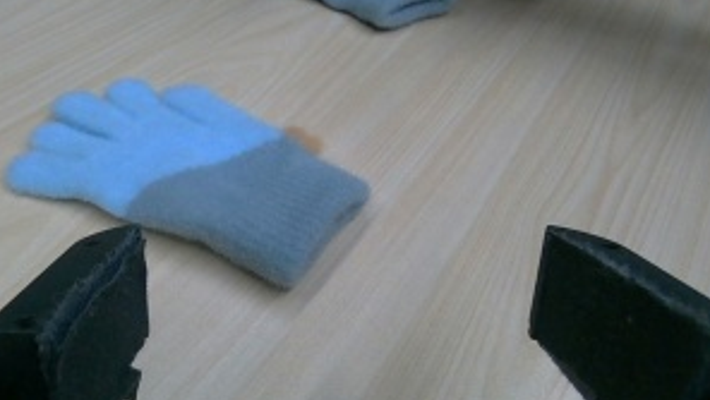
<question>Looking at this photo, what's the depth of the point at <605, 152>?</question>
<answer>Around 9.8 inches.</answer>
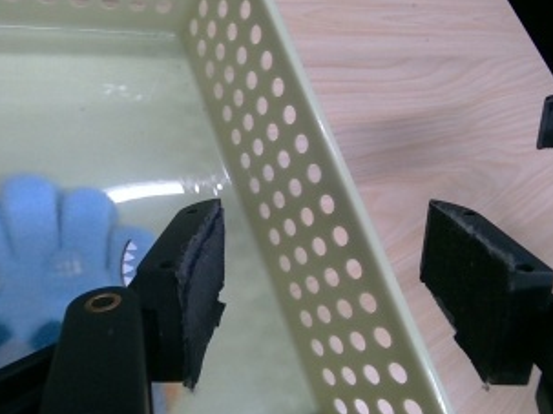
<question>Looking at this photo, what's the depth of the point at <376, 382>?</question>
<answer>Around 6.7 inches.</answer>
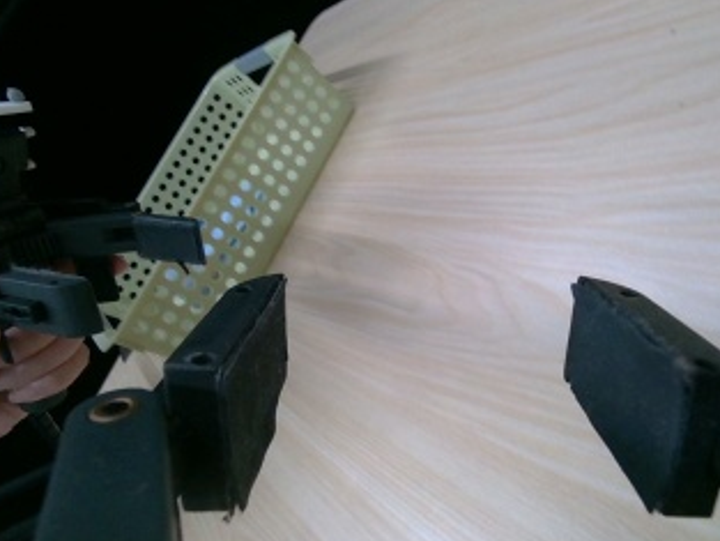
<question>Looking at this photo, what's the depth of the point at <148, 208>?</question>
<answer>Around 21.9 inches.</answer>
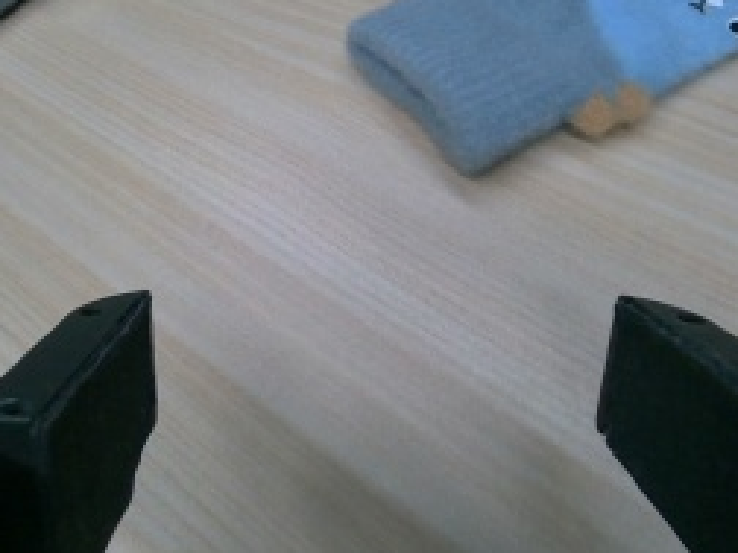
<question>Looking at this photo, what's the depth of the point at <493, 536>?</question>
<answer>Around 4.6 inches.</answer>
